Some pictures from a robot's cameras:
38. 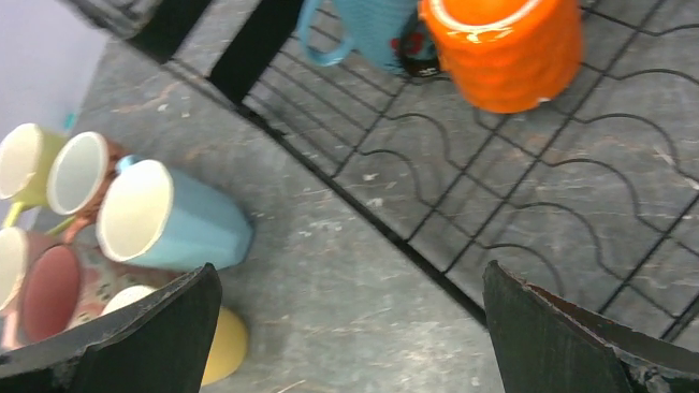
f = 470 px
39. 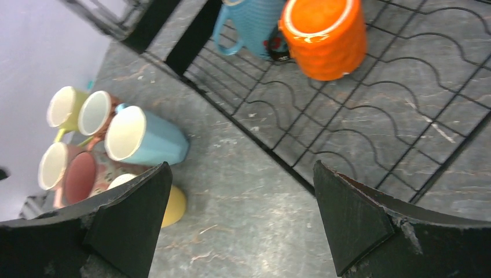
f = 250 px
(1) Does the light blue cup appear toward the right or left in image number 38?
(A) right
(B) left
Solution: B
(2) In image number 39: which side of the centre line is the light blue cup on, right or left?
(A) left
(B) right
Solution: A
